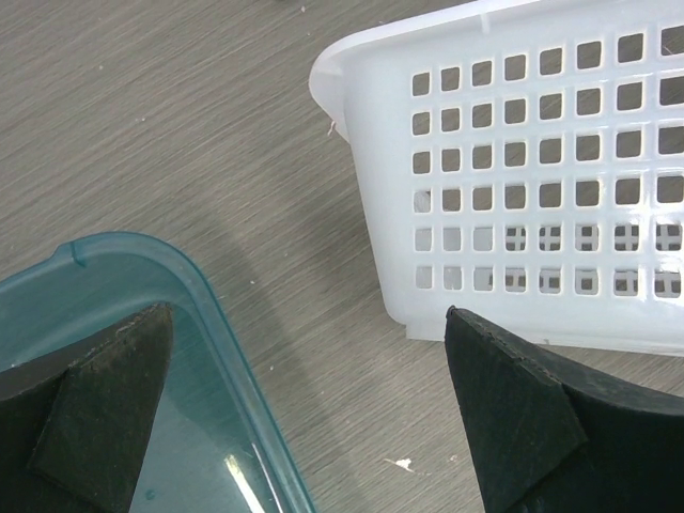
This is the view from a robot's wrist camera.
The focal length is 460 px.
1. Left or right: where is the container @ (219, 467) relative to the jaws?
That's left.
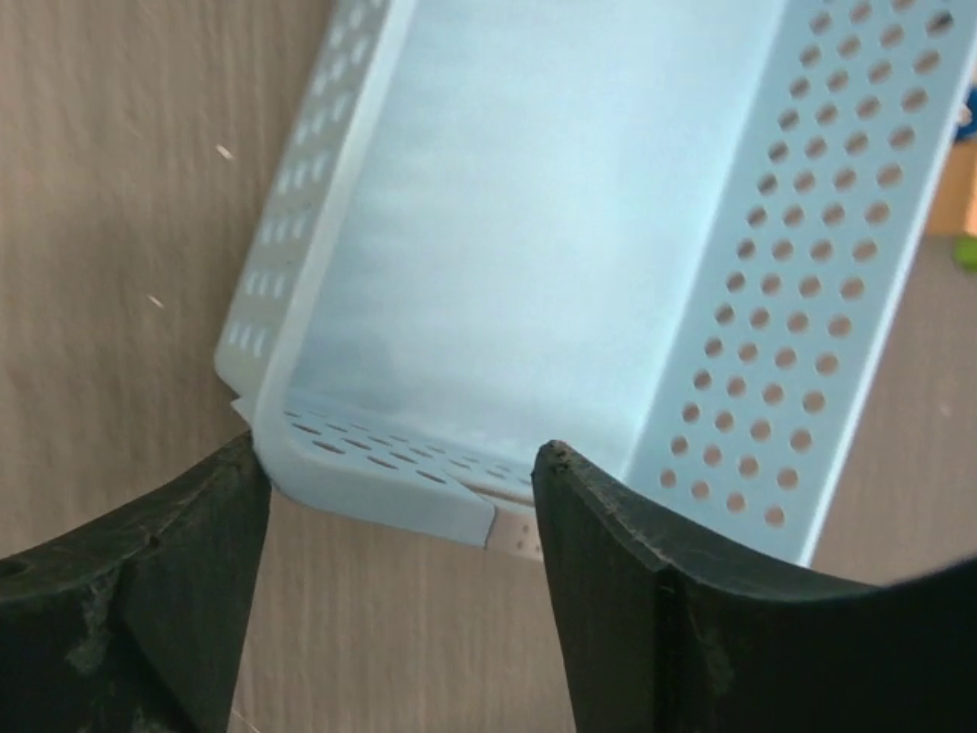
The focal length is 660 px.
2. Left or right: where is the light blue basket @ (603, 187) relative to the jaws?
That's right.
